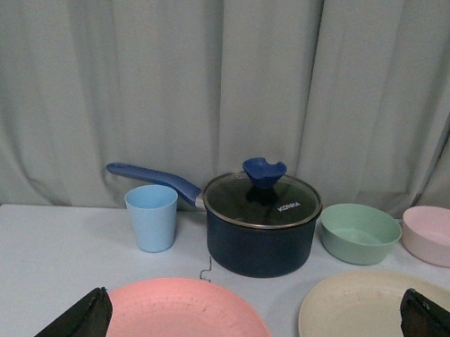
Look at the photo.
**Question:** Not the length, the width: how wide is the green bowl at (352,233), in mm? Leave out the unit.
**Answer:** 116

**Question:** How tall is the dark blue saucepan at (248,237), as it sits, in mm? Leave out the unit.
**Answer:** 136

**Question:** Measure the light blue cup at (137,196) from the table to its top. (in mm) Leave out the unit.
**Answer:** 85

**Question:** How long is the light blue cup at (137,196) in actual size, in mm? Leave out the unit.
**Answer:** 102

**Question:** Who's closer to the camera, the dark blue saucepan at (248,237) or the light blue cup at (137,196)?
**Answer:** dark blue saucepan

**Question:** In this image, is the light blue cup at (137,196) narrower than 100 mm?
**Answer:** Yes

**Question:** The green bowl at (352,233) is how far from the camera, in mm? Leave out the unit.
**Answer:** 598

